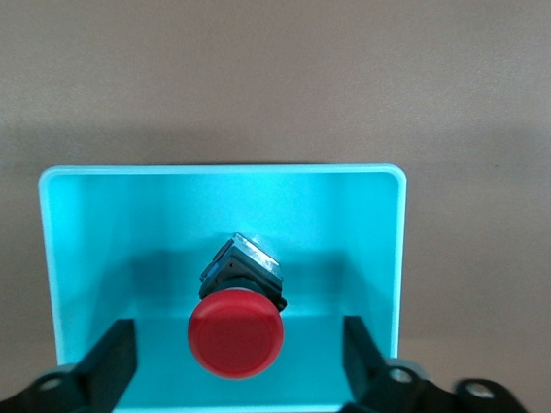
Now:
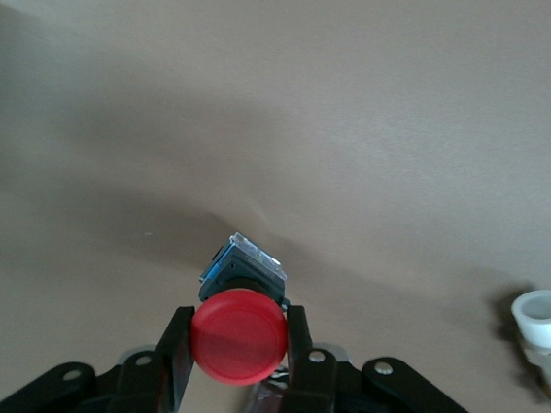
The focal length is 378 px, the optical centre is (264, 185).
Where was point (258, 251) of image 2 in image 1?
moved
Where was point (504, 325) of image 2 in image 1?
out of view
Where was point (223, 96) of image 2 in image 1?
out of view
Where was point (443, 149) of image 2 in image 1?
out of view
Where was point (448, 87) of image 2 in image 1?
out of view
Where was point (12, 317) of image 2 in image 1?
out of view
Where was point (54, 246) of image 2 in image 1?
[509, 375]
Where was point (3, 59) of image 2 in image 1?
[431, 214]
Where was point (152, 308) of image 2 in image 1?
out of view
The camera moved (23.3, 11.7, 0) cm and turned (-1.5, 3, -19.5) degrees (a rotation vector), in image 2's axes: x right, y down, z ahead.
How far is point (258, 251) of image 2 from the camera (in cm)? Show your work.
Same point in image 1: it moved, so can't triangulate
Depth by eye ≈ 20.7 cm
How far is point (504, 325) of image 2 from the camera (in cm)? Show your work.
Same point in image 1: out of view, so can't triangulate
Depth by eye ≈ 25.9 cm
